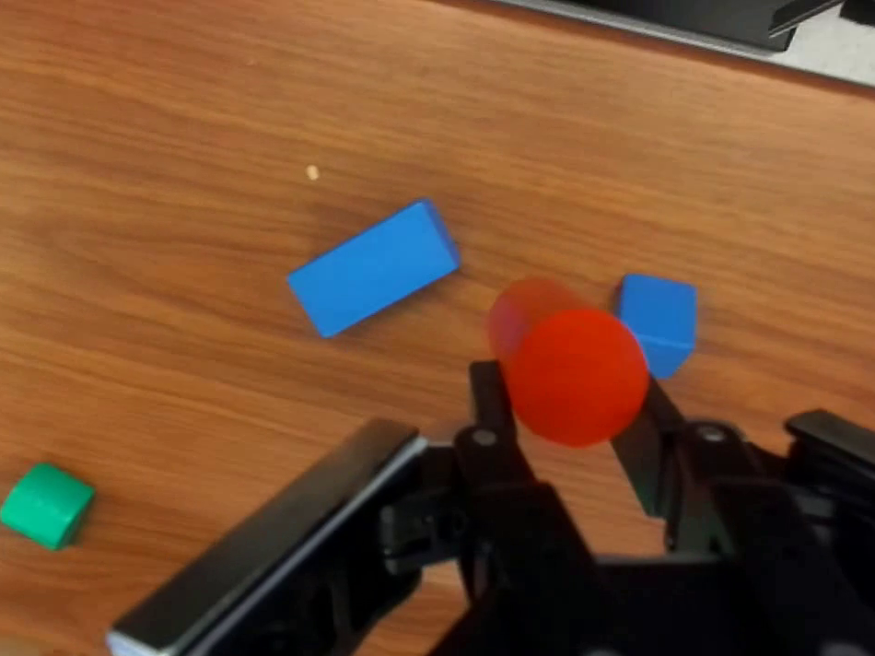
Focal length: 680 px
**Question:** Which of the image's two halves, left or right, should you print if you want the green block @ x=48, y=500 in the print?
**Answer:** Left.

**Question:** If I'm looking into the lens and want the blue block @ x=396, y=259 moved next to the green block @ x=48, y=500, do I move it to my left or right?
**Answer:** Right.

